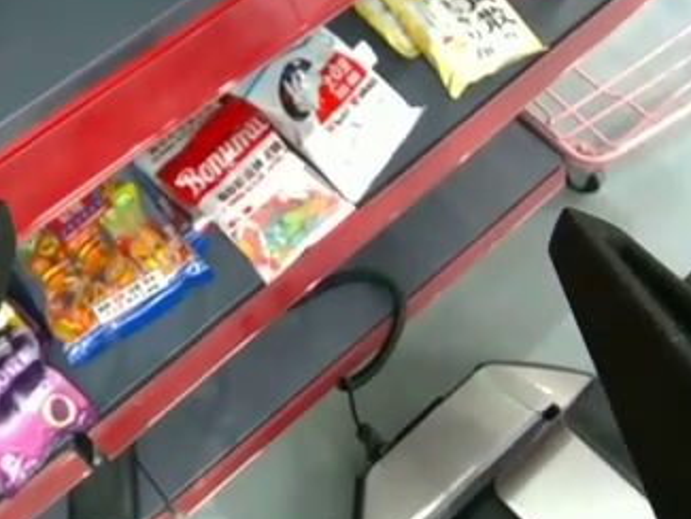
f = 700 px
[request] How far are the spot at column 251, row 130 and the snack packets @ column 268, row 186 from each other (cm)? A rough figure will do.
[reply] Somewhere around 6 cm.
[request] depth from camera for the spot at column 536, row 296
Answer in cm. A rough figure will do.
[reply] It's about 128 cm away.
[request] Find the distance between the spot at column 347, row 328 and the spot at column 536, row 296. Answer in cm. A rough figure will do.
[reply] roughly 36 cm
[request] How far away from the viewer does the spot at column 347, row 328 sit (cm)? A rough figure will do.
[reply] Maybe 112 cm.
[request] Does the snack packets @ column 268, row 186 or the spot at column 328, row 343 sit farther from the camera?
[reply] The spot at column 328, row 343 is farther.
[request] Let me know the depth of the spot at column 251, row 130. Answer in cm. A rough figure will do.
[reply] 72 cm.
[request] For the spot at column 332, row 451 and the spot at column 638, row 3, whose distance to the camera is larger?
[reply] I'd go with the spot at column 332, row 451.
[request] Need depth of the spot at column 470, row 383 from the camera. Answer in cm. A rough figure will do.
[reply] It's about 98 cm away.
